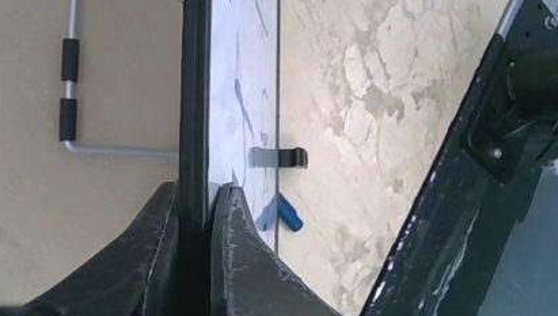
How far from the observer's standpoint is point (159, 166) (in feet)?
1.261

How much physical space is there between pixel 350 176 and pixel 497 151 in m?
0.174

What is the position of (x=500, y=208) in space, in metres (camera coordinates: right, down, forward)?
(0.207, 0.046, 0.574)

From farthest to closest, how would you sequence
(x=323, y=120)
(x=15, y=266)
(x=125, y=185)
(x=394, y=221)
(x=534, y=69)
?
(x=534, y=69) → (x=394, y=221) → (x=323, y=120) → (x=125, y=185) → (x=15, y=266)

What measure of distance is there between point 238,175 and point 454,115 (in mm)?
442

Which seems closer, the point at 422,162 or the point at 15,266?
the point at 15,266

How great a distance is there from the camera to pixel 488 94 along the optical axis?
57.0cm

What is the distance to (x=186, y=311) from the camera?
113 mm

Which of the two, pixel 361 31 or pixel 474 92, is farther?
pixel 474 92

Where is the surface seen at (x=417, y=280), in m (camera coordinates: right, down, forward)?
(0.115, 0.101, 0.514)

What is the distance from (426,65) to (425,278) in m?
0.187

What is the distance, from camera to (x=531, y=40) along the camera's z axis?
2.006 ft

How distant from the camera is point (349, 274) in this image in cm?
47.7

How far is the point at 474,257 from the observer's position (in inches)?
21.72

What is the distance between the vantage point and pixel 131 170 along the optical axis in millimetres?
374

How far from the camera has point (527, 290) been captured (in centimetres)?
59.6

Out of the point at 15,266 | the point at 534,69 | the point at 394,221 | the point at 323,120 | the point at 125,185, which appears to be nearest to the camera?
the point at 15,266

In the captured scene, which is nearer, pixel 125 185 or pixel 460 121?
pixel 125 185

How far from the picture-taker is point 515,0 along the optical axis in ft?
2.010

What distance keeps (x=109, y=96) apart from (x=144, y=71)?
0.030 m

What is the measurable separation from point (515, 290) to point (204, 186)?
0.537 meters

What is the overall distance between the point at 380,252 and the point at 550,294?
0.750 feet

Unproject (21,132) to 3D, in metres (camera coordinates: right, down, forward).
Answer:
(-0.153, -0.015, 0.334)
